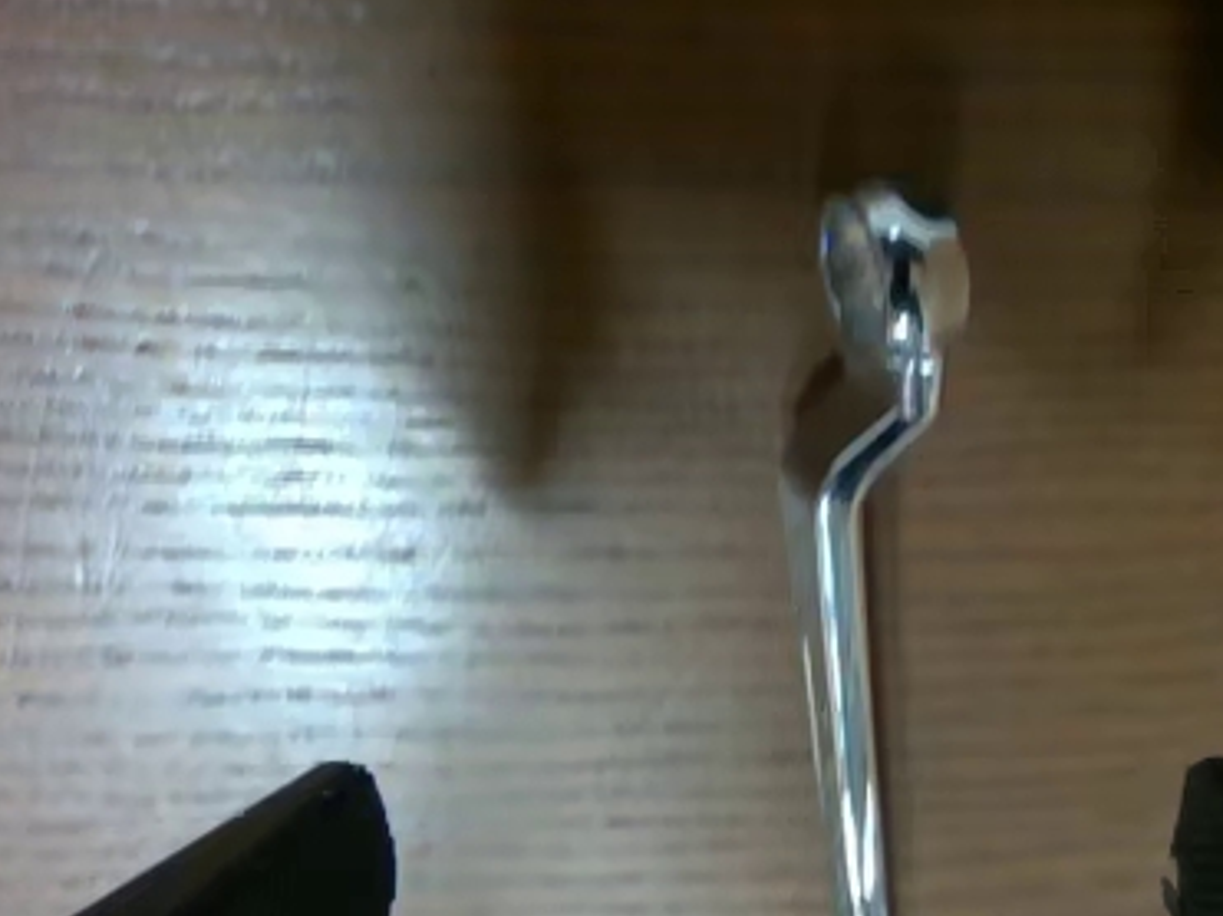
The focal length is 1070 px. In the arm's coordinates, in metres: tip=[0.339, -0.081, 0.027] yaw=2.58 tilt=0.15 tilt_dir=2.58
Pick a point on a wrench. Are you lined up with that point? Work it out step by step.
Wrench: at (852, 690)
Where the gripper would land: (714, 607)
Error right in the image: about 0.017 m
Error up in the image: about -0.013 m
Image right, in the arm's axes = (cos(yaw), sin(yaw)) = (cos(2.58), sin(2.58)) = (-0.846, 0.533)
Image up, in the arm's axes = (-sin(yaw), cos(yaw)) = (-0.533, -0.846)
Move = error right * image right + error up * image up = 0.017 * (-0.846, 0.533) + (-0.013) * (-0.533, -0.846) = (-0.007, 0.020) m
New position = tip + move = (0.339, -0.081) + (-0.007, 0.020) = (0.332, -0.061) m
Length of the move = sqrt((-0.007)^2 + 0.020^2) = 0.021 m
Lined up (within 0.02 m)? 0.021 >= 0.02, so no
